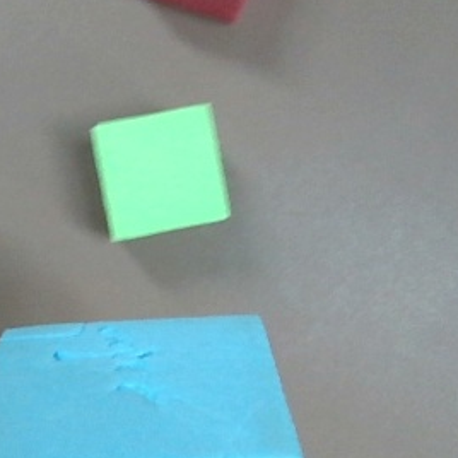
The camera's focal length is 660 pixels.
Someone sees this photo reflected in a mirror. Which half, right or left, should they look at to find the green block at 159,159?
Answer: right
For a person standing where the camera is and facing the same way, which hand, left or right, is farther from the green block at 159,159?
Answer: right
